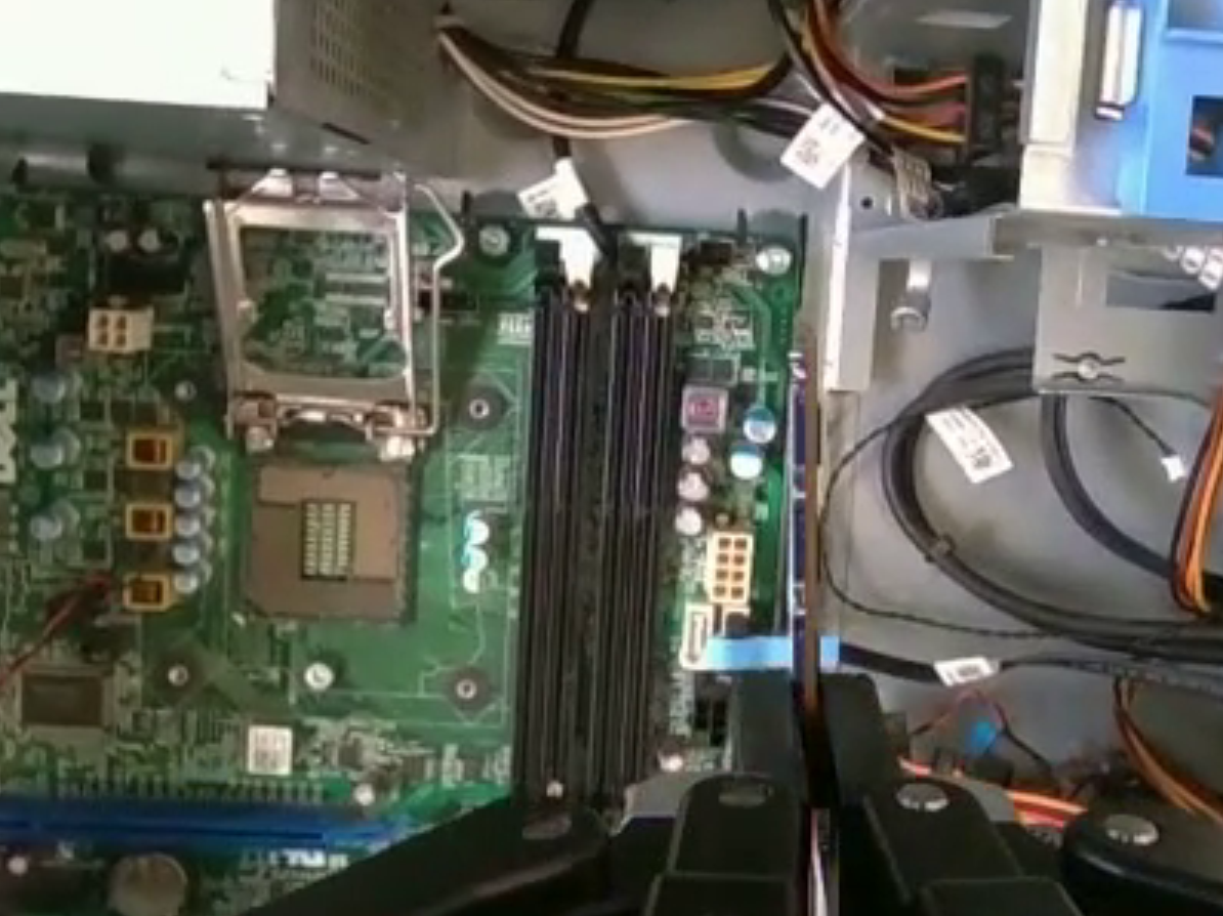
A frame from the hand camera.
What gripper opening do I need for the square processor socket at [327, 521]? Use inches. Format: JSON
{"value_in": 1.6}

